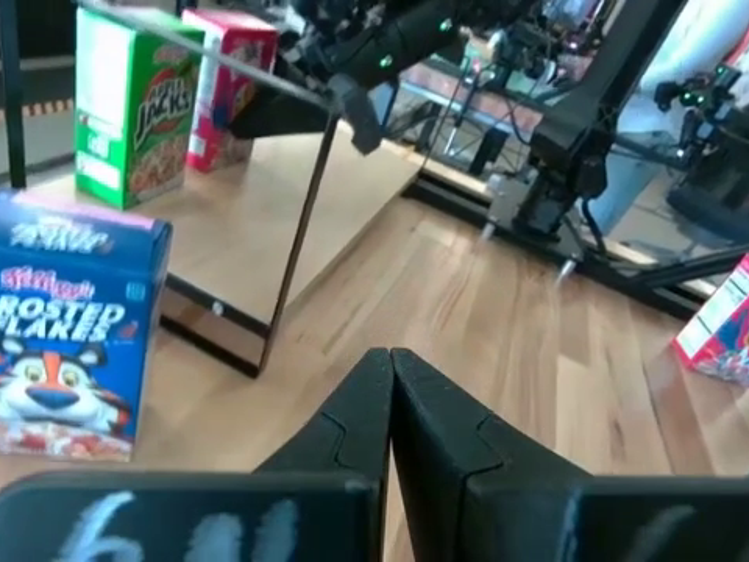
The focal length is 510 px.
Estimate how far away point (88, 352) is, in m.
0.209
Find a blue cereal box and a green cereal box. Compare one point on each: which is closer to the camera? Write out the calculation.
Blue cereal box: pixel (55, 263), depth: about 18.4 cm
Green cereal box: pixel (134, 71), depth: about 30.4 cm
Comparison: 18.4 < 30.4
Closer: blue cereal box
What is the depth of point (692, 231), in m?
2.863
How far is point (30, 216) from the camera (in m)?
0.195
